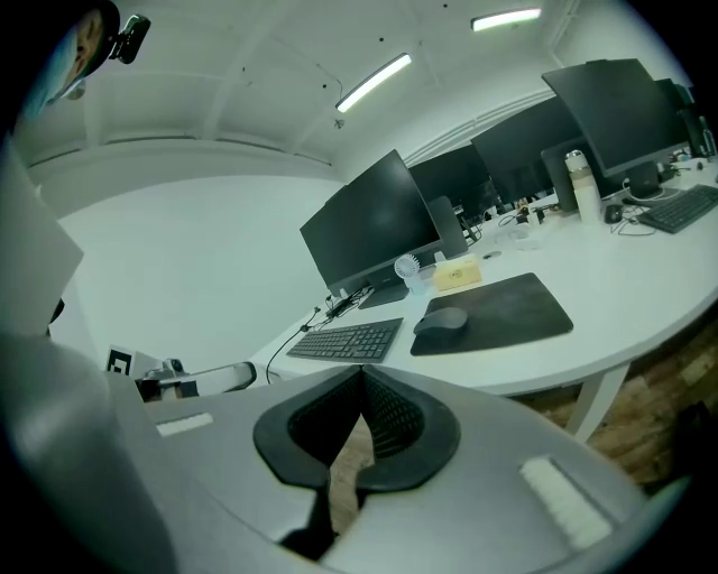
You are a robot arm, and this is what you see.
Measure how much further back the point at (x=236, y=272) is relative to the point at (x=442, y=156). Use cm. About 75.2cm.
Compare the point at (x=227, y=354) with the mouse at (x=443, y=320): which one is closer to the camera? The mouse at (x=443, y=320).
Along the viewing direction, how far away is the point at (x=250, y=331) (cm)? About 138.8cm.
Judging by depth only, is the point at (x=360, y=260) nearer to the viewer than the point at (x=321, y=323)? Yes.
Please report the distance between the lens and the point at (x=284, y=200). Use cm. About 213.9cm.
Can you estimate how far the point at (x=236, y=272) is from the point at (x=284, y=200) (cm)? About 129.1cm.
